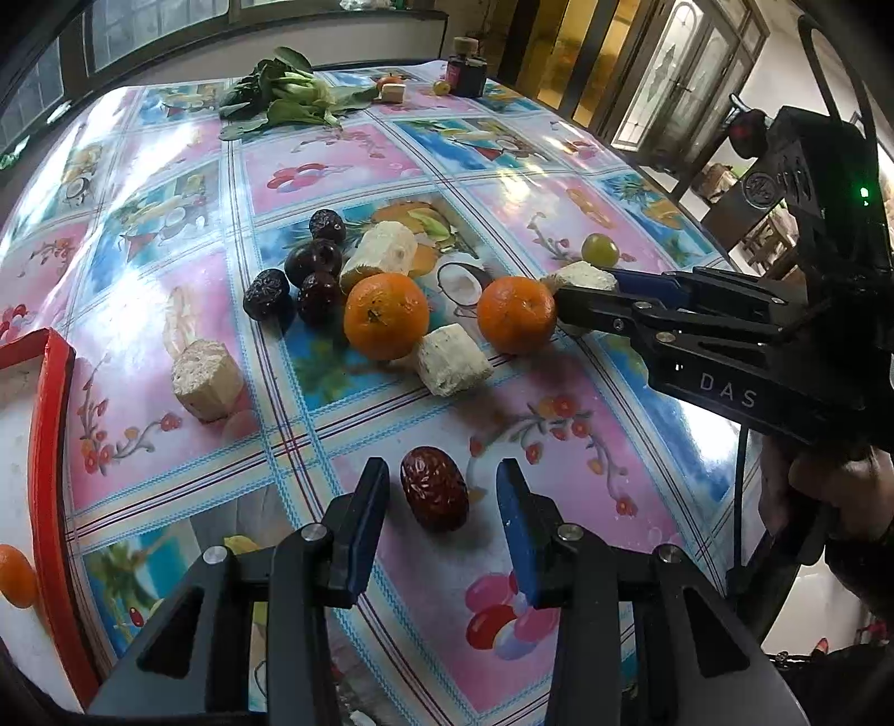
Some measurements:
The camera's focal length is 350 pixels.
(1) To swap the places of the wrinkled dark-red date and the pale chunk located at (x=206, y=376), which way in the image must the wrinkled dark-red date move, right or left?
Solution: left
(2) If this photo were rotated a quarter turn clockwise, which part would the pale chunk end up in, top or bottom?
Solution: top
